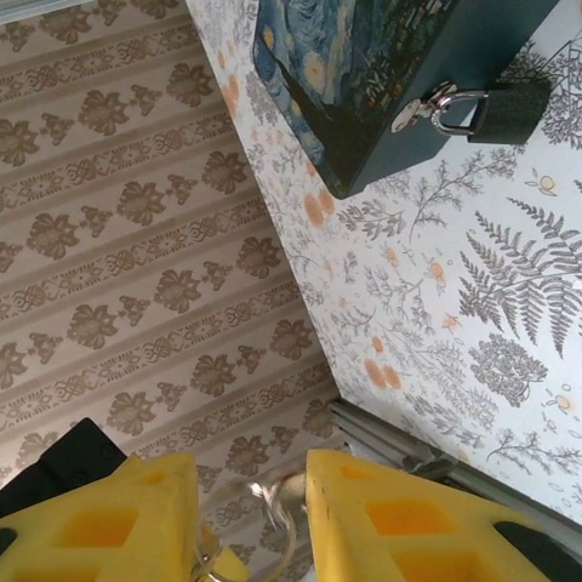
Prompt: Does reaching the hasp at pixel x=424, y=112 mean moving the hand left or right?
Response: Right

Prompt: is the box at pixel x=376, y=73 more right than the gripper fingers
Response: Yes

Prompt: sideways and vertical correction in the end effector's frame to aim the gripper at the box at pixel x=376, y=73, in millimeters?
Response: Right: 61 millimeters; up: 71 millimeters

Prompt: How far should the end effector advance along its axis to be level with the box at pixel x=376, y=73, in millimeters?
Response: 173 millimeters

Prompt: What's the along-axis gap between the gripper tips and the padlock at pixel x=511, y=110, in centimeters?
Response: 17.0 centimeters

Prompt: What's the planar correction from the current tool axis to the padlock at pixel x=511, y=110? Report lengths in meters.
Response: Right: 0.128 meters; up: 0.055 meters

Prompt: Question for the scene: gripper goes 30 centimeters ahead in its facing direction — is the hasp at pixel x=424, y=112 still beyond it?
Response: No

